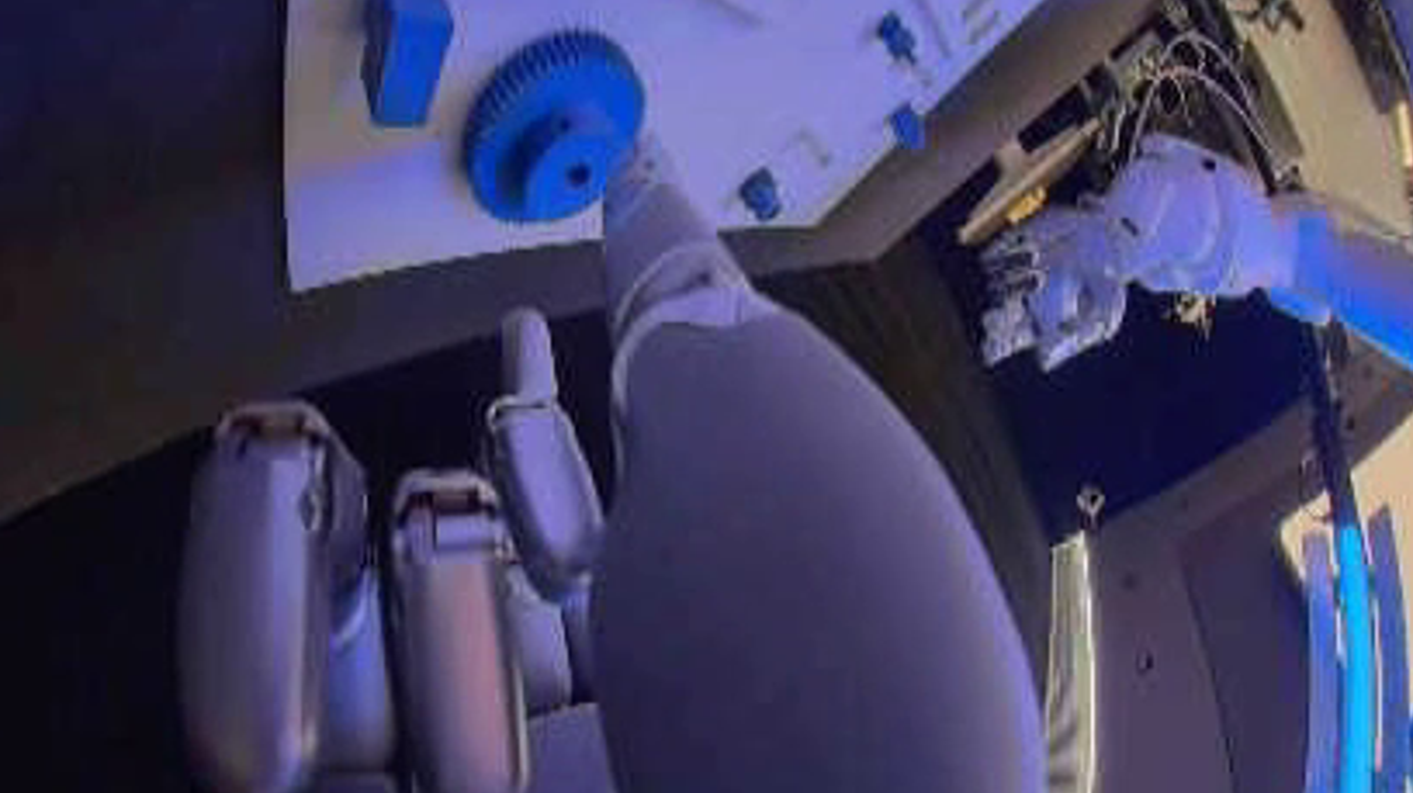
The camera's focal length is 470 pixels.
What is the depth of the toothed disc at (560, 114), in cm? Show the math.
Physical size ≈ 5.6 cm
Edges: (493, 216), (608, 43)
Size in the image = √((608 − 493)² + (216 − 43)²) = 208 px
Distance from the camera = focal length × physical size / size in the image = 470 × 5.6 / 208 = 12.7 cm
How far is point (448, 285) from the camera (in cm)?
18.8
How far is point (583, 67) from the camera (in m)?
0.11
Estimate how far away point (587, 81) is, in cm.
11.7
